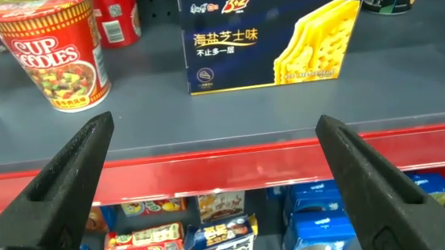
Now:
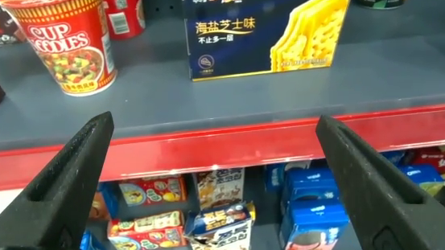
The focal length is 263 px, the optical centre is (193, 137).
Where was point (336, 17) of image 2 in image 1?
[345, 27]
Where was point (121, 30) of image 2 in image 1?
[115, 39]
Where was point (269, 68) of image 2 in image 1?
[272, 81]
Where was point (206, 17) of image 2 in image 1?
[205, 28]
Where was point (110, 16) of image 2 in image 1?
[104, 24]
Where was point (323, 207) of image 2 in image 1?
[328, 220]
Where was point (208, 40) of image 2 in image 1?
[207, 53]
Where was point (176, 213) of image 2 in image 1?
[175, 225]
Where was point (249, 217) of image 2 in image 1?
[251, 232]
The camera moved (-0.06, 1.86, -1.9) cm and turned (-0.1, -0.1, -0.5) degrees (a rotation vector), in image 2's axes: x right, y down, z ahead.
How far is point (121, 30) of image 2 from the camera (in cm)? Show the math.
In image 1: (115, 39)
Lens distortion: small
Corrected for the turn = (115, 39) rotated by (0.1, 0.1, 0.5) degrees = (116, 38)
Parallax in y = 38 - 30 = 8 px, too small to triangulate
Depth ≈ 39.5 cm
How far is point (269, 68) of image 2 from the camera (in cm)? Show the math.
In image 1: (272, 81)
Lens distortion: small
Corrected for the turn = (272, 81) rotated by (0.1, 0.1, 0.5) degrees = (273, 81)
Parallax in y = 81 - 68 = 13 px
Pixels from centre = 81 - 137 = -56 px
Depth = (focal length × move down - pixels from centre × move ahead) / parallax = (263 × 1.86 - (-56) × (-1.9)) / 13 = (489.18 - 106.4) / 13 = 382.78 / 13 = 29.4 cm
